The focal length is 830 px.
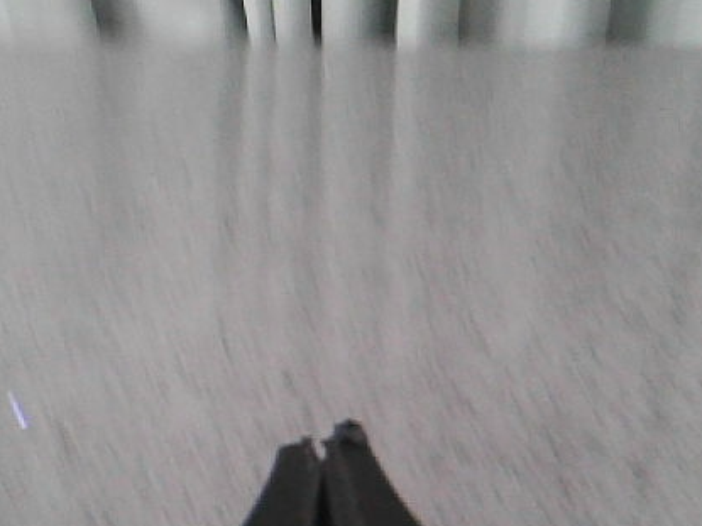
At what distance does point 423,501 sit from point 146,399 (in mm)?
90

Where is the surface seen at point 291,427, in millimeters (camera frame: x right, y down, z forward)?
(-17, 48, 239)

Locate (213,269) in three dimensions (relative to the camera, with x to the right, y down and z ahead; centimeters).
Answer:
(-5.4, 0.3, 32.2)

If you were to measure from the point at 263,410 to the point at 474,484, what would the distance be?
66mm

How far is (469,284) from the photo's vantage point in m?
0.315

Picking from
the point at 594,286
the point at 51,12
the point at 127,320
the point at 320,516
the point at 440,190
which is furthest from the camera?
the point at 51,12

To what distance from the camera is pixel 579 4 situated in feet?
2.163

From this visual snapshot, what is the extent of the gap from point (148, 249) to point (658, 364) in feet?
0.646

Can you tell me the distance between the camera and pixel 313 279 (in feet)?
1.037

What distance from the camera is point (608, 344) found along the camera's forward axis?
0.281m

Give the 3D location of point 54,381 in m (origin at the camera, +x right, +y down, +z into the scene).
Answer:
(-0.093, 0.037, 0.257)

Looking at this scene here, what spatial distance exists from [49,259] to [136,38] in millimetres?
363

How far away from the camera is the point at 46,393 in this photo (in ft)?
0.823

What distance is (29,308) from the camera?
0.295 m

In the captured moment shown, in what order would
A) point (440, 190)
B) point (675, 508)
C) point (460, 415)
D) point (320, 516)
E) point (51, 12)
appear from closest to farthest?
point (320, 516)
point (675, 508)
point (460, 415)
point (440, 190)
point (51, 12)

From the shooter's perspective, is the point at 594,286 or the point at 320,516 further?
the point at 594,286

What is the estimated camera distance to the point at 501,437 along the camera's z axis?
0.778ft

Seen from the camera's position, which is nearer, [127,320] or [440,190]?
[127,320]

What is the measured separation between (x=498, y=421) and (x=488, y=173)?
19.8 centimetres

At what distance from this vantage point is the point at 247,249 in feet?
1.110

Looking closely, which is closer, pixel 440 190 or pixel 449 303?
pixel 449 303

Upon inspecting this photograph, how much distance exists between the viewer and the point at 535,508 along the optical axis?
0.697 feet

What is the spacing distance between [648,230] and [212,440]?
0.719 feet
